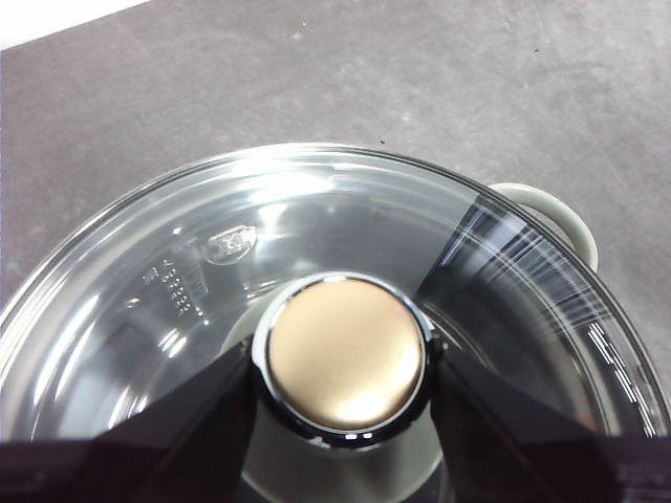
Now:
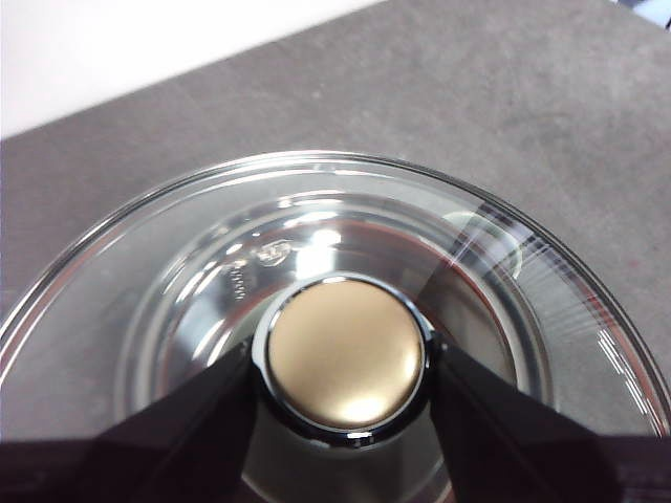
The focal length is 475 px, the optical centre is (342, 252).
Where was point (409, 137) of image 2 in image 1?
[414, 91]
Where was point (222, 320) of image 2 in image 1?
hidden
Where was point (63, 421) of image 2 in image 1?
out of view
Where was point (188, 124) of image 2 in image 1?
[131, 72]
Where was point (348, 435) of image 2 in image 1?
moved
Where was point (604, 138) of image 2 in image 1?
[651, 94]
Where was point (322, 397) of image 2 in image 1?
moved
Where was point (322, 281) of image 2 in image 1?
moved
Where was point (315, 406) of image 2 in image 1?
moved
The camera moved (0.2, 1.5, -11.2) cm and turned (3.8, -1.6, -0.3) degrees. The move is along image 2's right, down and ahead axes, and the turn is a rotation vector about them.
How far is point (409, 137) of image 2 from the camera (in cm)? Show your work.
Same point in image 1: (414, 91)
Lens distortion: small
Without the rotation = (414, 91) rotated by (-3.8, 1.6, 0.3) degrees = (427, 125)
Shift in x = 427 - 409 = 18 px
Pixels from centre = 427 - 342 = 85 px
Depth = (focal length · move right - pixels from centre · move ahead) / shift = (475 · 0.2 - 85 · (-11.2)) / 18 = (95 - (-952)) / 18 = 1047 / 18 = 58.2 cm
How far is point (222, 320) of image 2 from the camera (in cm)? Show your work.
Same point in image 1: hidden, so can't triangulate
Depth by eye ≈ 19.2 cm
